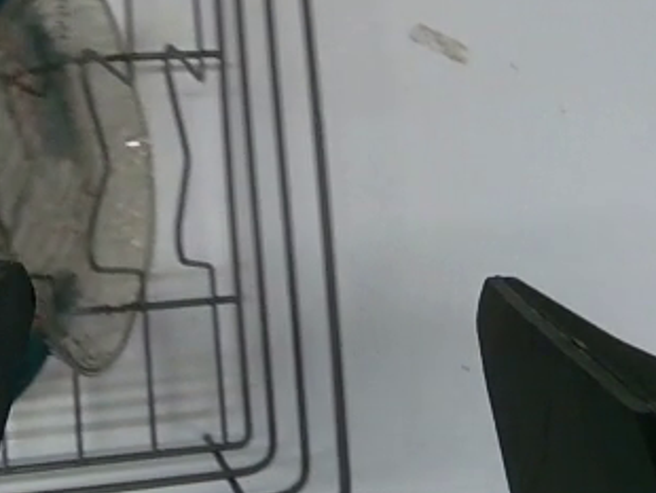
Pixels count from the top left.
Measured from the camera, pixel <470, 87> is 41.5 centimeters away.
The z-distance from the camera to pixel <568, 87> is 42.7 centimeters.
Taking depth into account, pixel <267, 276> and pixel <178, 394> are 6.6 centimeters apart.
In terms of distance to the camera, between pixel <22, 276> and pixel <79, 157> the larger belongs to pixel <79, 157>.
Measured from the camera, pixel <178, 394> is 37.3 centimeters away.
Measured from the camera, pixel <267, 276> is 38.6 centimeters away.
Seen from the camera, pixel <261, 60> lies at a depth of 39.3 centimeters.
